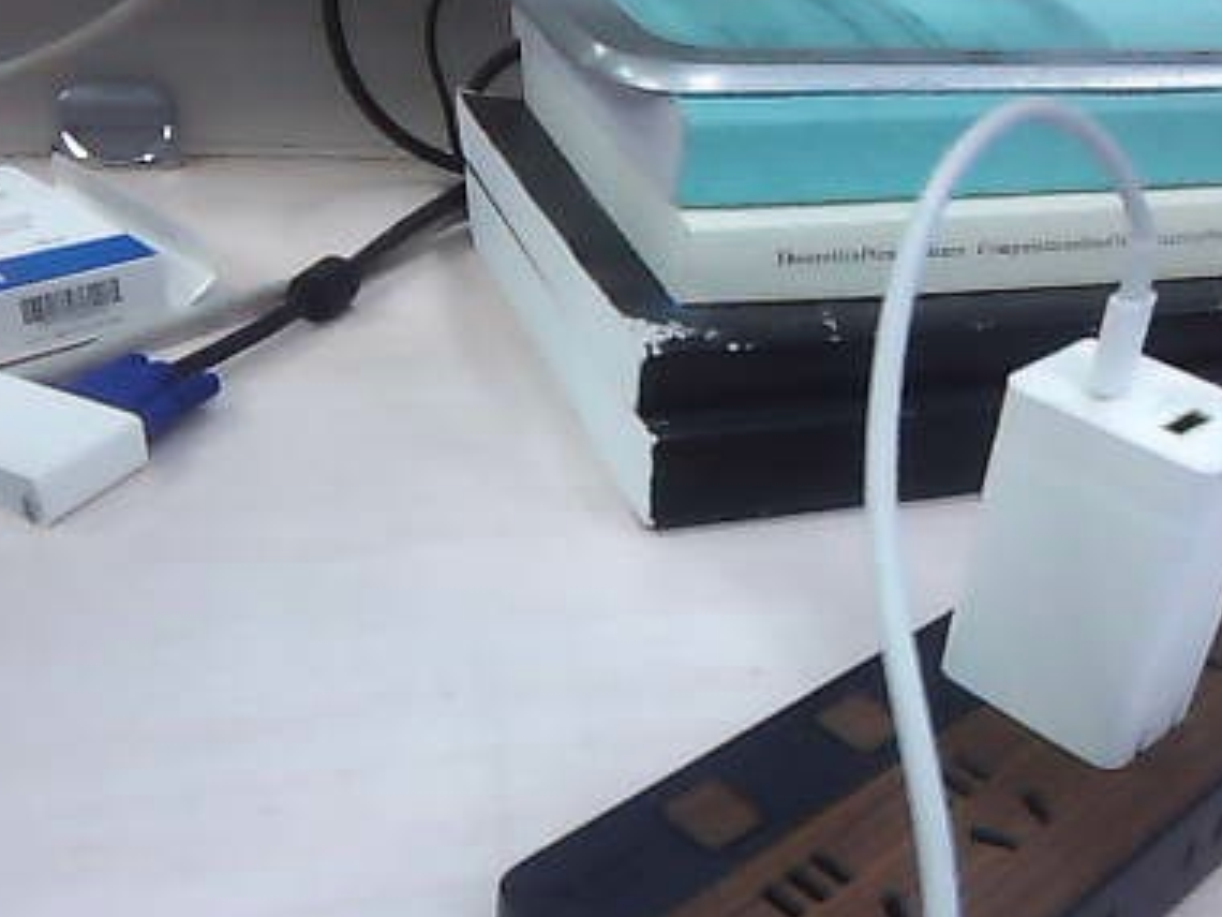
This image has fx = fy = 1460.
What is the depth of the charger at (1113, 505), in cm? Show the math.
True span ≈ 7.1 cm
Edges: (1029, 725), (1166, 368)
Span in pixels = √((1166 − 1029)² + (725 − 368)²) = 382 px
Depth = focal length × true span ÷ span in pixels = 1460 × 7.1 ÷ 382 = 27.1 cm
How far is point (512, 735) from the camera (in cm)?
32.3
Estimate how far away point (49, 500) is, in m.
0.372
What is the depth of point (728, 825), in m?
0.258
